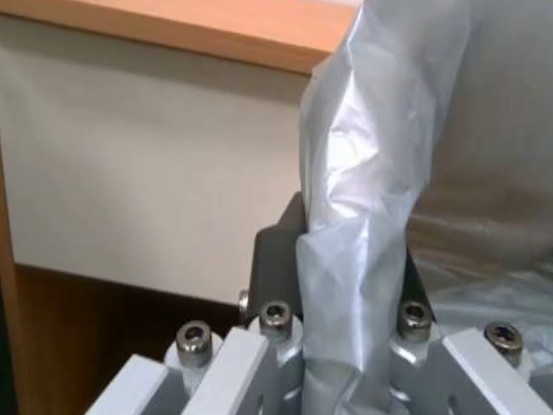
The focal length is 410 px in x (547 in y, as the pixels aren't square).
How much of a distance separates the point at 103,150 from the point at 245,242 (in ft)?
0.363

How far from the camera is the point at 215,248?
1.002 ft

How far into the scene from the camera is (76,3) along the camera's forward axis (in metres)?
0.247

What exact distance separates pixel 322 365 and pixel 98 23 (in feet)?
0.734

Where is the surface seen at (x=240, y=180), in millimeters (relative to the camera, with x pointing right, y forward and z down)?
(-25, 287, -14)

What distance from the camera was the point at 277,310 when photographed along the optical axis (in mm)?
105

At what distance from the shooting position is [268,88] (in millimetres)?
262

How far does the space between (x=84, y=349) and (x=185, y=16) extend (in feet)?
1.155

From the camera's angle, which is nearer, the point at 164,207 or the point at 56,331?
the point at 164,207

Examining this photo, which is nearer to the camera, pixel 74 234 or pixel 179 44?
pixel 179 44

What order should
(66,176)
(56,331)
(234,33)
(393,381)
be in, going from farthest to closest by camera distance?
(56,331) → (66,176) → (234,33) → (393,381)

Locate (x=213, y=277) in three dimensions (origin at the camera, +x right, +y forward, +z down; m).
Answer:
(-0.048, 0.314, 0.040)

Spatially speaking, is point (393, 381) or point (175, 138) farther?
point (175, 138)

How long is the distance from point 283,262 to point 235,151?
0.169m

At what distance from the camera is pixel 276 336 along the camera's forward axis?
0.331ft

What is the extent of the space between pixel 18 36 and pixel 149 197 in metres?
0.112

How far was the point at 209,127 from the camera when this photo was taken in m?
0.276

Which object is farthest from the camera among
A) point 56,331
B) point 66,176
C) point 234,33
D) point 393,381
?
point 56,331

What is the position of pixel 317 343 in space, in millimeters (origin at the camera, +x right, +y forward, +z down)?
(10, 97, 24)

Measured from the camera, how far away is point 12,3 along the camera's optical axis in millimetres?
251

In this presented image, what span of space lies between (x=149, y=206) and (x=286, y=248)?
201 millimetres

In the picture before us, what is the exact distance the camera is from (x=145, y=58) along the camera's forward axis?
26.2cm

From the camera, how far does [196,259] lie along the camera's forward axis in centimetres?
31.0
